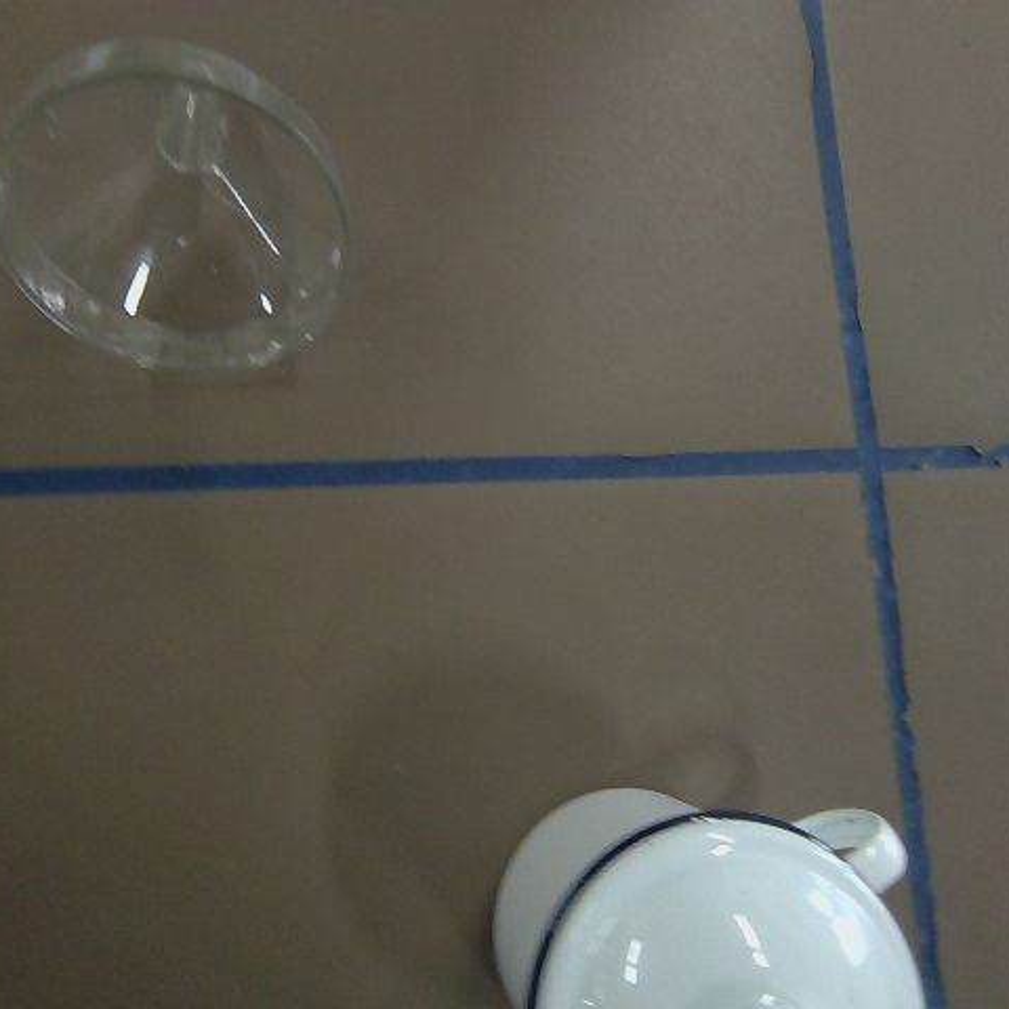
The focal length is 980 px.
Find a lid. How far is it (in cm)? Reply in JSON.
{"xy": [709, 913], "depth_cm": 26.0}
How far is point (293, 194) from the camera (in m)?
0.382
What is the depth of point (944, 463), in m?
0.405
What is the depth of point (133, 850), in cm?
34.2
